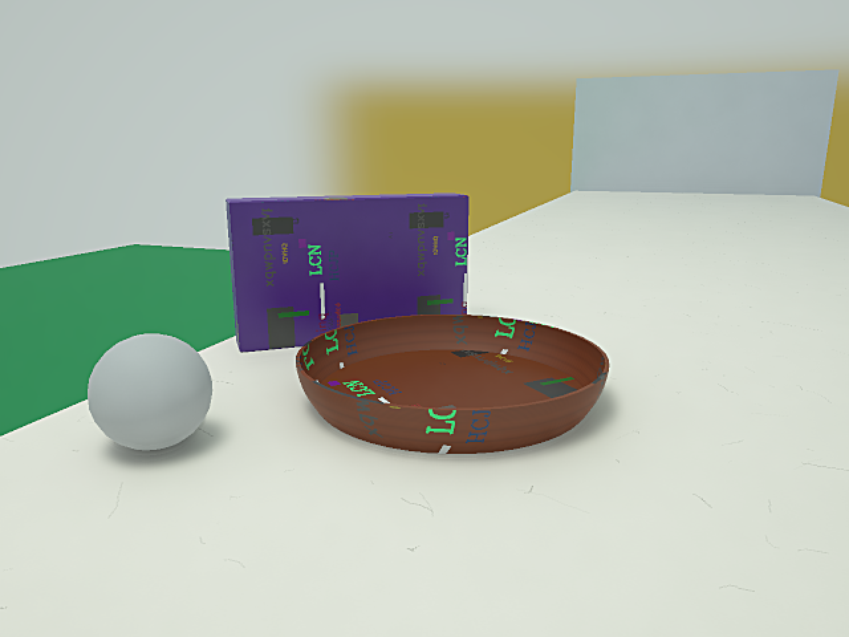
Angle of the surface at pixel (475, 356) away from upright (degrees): 89°
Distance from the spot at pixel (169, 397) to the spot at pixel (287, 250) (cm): 15 cm
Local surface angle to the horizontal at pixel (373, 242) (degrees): 90°
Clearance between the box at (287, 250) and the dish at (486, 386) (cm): 3 cm
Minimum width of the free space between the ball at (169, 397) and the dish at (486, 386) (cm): 3 cm
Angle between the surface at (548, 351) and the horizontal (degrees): 66°
